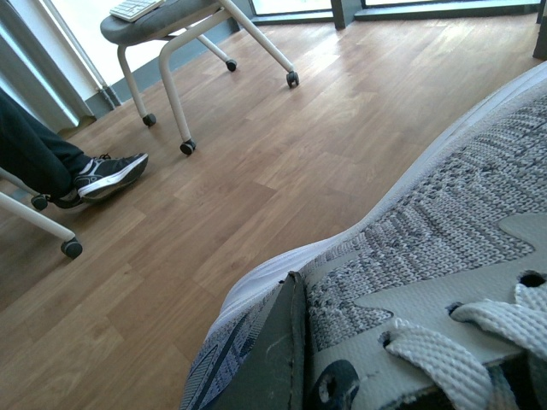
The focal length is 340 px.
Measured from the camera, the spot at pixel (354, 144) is 949 millimeters away.
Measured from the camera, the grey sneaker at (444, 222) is 85 millimeters away.
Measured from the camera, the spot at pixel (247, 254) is 797 millimeters away.
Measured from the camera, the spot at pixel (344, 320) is 75 millimeters away.
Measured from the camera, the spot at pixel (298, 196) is 879 millimeters away.
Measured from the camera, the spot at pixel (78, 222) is 1132 millimeters away.
